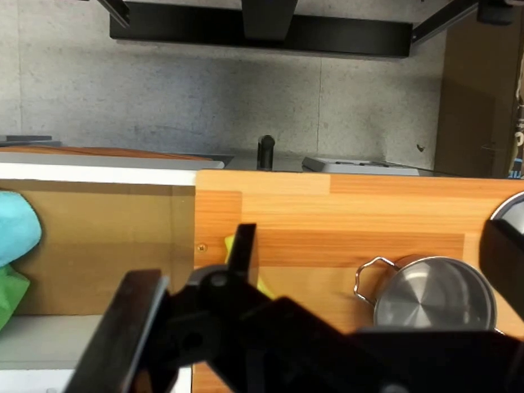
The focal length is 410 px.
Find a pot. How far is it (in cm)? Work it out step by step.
Position in the image: (434, 293)
Edges: (354, 291), (493, 294)
Apparent size = sqrt((493 - 354)**2 + (294 - 291)**2) = 139 px
Physical size ~ 11.2 cm
Distance from the camera = focal length * physical size / apparent size = 410 * 11.2 / 139 = 33.0 cm
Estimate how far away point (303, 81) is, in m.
0.914
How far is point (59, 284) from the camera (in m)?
0.421
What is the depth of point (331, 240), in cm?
33.7
